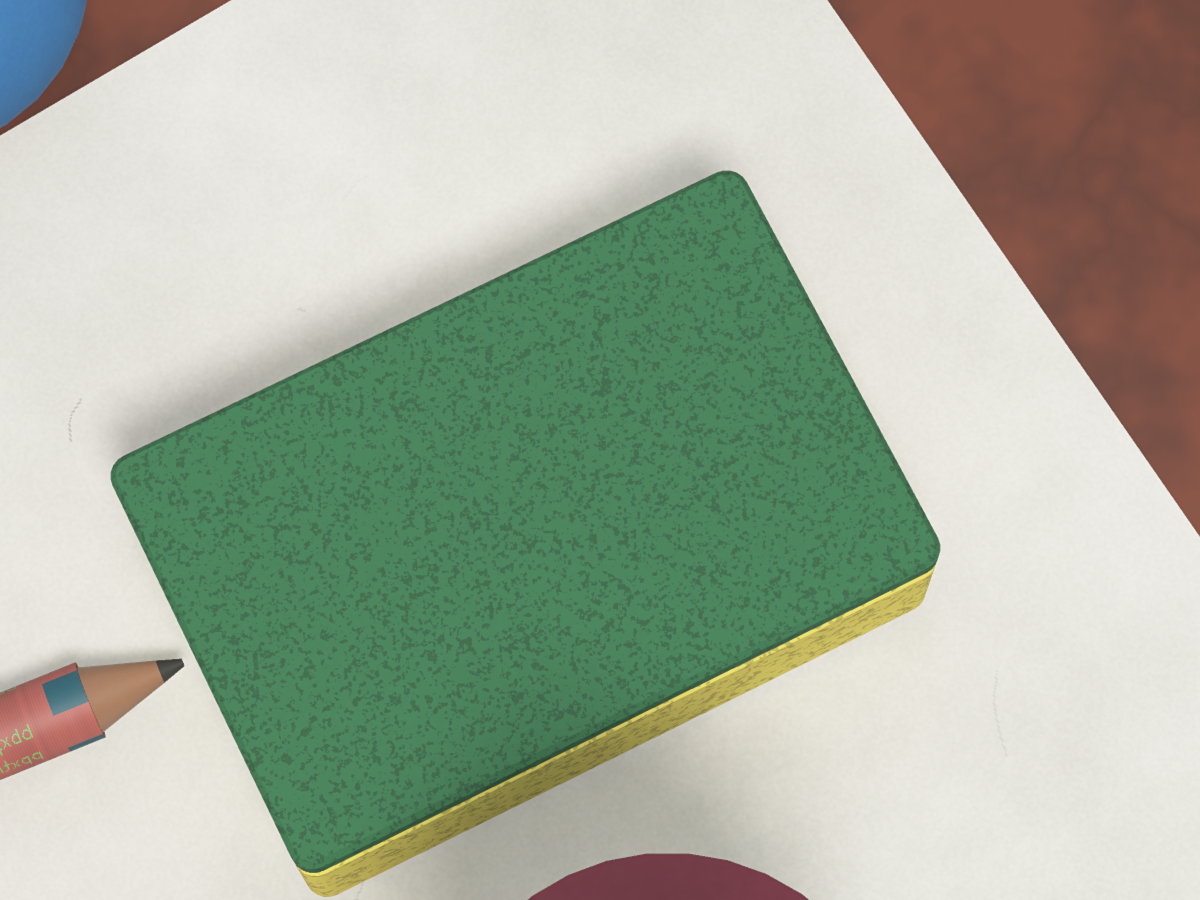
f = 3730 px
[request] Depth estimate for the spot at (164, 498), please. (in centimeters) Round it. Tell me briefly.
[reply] 59 cm.
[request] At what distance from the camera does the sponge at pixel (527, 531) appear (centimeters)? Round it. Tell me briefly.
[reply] Its depth is about 59 cm.
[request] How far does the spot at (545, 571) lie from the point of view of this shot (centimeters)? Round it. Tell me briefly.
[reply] Roughly 59 cm from the viewpoint.
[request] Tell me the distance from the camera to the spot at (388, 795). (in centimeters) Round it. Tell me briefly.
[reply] Estimated at 58 cm.
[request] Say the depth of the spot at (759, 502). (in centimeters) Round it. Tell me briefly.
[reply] Approximately 59 cm.
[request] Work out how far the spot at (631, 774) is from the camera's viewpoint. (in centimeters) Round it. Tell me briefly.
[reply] That's 61 cm.
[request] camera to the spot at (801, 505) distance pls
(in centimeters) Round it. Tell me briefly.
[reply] Estimated at 59 cm.
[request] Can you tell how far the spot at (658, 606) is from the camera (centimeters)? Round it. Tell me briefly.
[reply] 58 cm from the camera.
